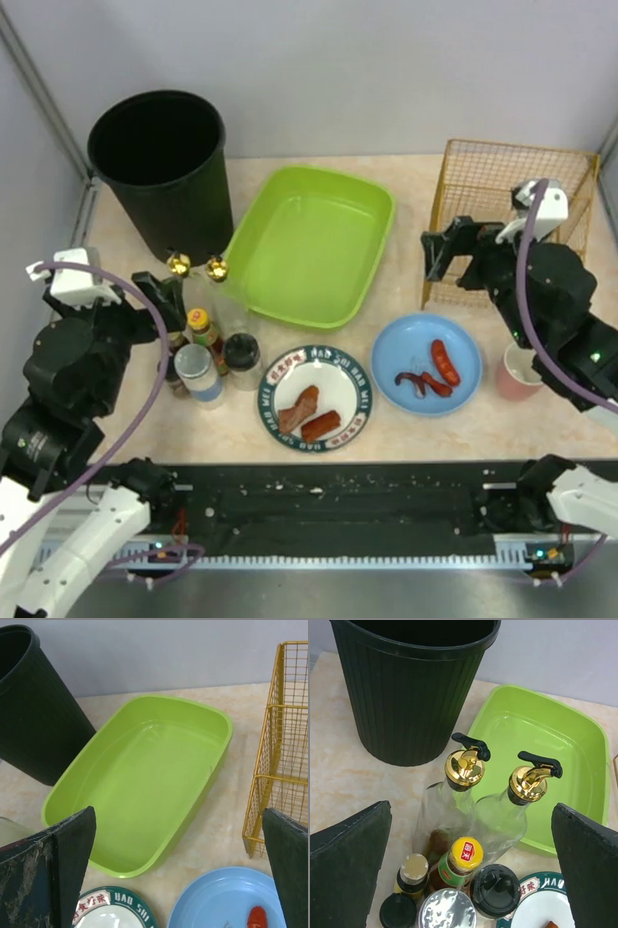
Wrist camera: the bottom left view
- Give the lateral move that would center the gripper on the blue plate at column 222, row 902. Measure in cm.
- Right: 6.0 centimetres.
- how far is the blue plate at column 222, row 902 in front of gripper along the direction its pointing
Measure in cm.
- ~4.4 centimetres.
